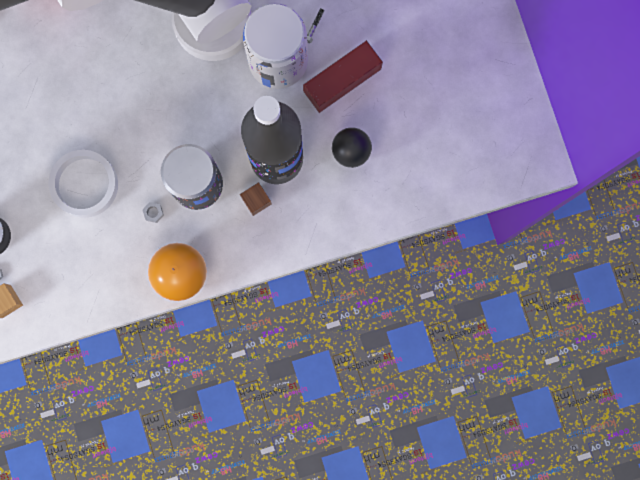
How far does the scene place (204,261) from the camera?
147.9 cm

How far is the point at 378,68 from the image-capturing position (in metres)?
1.528

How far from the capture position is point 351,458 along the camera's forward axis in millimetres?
2190

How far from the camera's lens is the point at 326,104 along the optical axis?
1.518 meters

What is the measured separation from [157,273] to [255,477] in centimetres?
86.4

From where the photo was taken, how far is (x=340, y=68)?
150.6cm

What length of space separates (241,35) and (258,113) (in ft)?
1.054

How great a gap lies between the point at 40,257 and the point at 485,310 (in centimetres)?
103.0

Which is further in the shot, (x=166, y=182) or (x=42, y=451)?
(x=42, y=451)

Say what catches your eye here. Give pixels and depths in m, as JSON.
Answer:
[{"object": "ball", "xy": [351, 147], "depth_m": 1.479}, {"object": "block", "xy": [342, 76], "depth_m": 1.504}]

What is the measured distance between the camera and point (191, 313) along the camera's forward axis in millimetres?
2223

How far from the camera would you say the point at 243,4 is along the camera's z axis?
55.61 inches

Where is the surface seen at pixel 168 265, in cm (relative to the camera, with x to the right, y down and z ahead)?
(-20.4, 3.4, 144.2)

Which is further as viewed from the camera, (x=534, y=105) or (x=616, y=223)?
(x=616, y=223)

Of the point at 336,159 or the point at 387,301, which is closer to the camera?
the point at 336,159

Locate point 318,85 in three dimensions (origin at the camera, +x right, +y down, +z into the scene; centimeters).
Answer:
(-0.2, -21.6, 150.3)

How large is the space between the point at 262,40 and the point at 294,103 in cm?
15.1

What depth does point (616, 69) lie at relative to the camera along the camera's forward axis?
1.240 m
